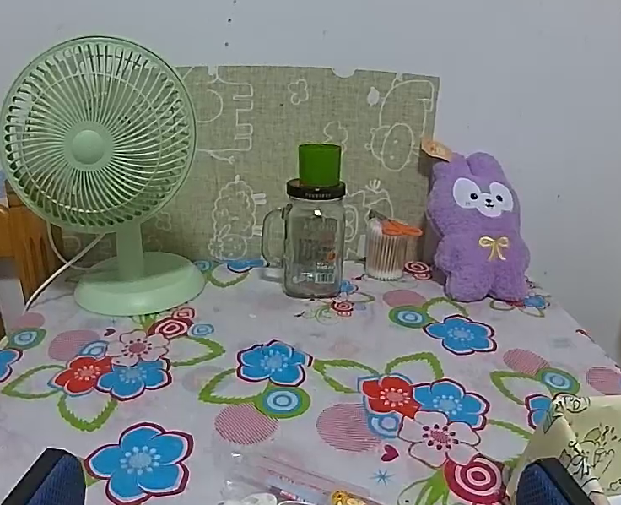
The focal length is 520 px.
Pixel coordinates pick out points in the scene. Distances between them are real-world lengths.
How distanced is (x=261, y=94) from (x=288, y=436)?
47.6cm

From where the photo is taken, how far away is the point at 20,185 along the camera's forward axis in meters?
0.500

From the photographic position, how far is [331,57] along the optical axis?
0.688 meters

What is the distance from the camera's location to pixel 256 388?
0.457 metres

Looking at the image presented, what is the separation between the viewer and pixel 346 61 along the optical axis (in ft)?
2.267

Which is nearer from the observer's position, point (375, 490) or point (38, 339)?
point (375, 490)

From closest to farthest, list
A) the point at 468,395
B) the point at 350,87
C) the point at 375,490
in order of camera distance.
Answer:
the point at 375,490
the point at 468,395
the point at 350,87

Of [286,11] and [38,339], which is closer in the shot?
[38,339]

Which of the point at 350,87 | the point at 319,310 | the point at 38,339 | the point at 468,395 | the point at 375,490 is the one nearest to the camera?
the point at 375,490

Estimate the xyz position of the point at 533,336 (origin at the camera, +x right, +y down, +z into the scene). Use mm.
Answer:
(263, 94, 566)

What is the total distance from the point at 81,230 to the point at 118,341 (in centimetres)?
13.0

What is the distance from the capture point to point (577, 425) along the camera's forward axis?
11.26 inches

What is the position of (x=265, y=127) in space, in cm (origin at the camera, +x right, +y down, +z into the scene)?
(-6.2, -17.5, 71.3)

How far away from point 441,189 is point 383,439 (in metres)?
0.400

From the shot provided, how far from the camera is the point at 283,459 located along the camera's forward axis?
0.369m

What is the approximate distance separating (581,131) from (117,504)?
0.809 meters

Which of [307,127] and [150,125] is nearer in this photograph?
[150,125]

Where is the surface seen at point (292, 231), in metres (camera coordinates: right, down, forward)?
(-0.022, -0.025, 0.624)

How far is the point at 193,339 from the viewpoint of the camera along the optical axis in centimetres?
54.1

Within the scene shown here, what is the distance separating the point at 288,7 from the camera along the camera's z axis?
65.9 cm

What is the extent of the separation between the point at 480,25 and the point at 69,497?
767 mm

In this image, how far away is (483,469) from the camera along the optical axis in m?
0.360

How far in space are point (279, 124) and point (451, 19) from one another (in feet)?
0.964
